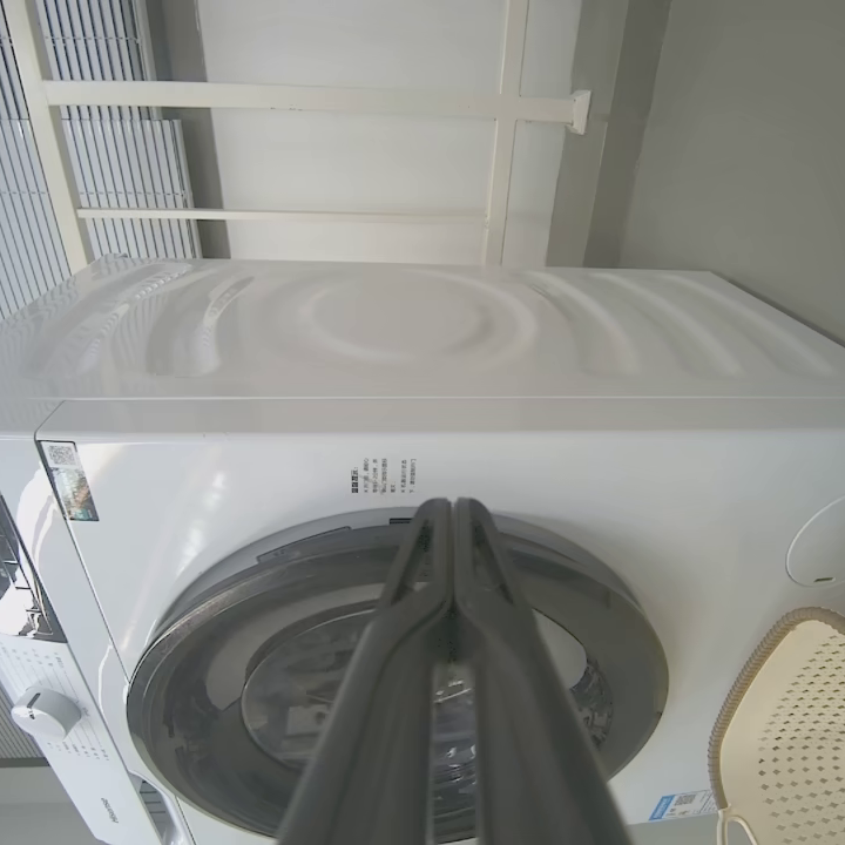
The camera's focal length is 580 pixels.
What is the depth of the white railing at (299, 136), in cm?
108.4
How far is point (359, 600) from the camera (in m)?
0.46
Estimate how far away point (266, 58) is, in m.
1.12
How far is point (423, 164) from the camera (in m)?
1.24
